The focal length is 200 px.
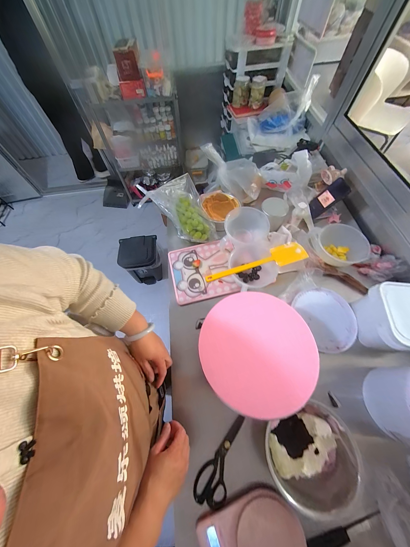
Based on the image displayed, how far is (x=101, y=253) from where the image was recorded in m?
1.623

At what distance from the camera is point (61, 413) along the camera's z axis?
8.48 inches

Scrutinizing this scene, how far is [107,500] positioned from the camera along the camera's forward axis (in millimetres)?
234

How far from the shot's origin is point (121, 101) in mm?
1190

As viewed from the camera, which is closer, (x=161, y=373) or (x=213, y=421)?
(x=161, y=373)

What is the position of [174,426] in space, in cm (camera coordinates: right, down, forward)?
(-7.1, 33.1, 44.8)

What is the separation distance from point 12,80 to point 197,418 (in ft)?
9.603

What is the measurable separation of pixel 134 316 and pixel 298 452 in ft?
1.598

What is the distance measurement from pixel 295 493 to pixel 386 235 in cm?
83.5

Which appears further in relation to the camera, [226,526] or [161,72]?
[161,72]

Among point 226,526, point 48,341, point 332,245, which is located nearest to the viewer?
point 48,341

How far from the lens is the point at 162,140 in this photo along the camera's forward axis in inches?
58.01

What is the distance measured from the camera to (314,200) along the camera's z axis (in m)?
0.825

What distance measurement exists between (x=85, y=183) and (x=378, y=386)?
2.469m

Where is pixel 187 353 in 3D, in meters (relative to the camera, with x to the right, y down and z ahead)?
(-0.081, 0.335, 0.857)

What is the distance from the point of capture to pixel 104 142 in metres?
1.460

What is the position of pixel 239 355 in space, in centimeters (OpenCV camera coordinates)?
(8.6, 20.6, 52.7)

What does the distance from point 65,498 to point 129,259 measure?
1.147 metres

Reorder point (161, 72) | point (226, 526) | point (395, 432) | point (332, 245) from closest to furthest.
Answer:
1. point (226, 526)
2. point (395, 432)
3. point (332, 245)
4. point (161, 72)

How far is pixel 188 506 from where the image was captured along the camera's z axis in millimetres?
771

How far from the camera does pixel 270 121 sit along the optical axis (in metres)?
1.051

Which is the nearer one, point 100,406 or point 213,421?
point 100,406

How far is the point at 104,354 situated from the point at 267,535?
52.5cm
